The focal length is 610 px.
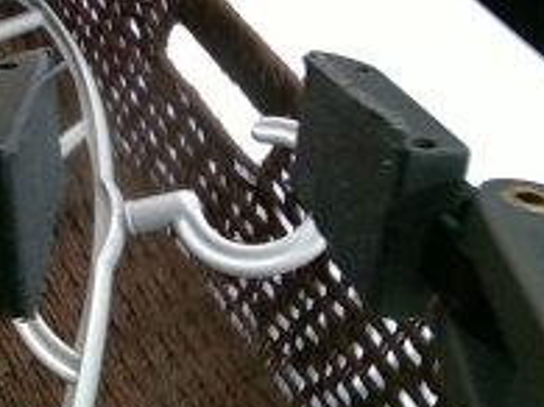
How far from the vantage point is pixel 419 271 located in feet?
0.317

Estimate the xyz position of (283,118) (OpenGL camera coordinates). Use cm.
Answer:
(0.4, 3.5, -25.6)

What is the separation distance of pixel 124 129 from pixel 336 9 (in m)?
0.305

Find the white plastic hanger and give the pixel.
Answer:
(104, 227)

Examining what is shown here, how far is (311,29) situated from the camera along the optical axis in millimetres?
522

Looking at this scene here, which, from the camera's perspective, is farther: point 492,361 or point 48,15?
point 48,15

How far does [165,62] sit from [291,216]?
4.03 inches

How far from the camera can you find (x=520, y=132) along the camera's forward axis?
57.9 centimetres

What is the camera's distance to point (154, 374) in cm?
27.0

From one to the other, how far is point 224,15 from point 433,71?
35.4 centimetres

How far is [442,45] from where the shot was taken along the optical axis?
0.619m

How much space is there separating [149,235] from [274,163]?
0.082m

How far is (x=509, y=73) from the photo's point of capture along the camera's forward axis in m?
0.651

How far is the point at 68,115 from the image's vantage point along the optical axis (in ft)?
1.094

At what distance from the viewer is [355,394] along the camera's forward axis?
277 mm

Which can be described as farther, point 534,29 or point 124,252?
point 534,29

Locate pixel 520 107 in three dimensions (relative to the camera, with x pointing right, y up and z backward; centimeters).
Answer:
(22.4, 9.1, -61.2)

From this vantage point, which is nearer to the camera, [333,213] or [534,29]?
[333,213]
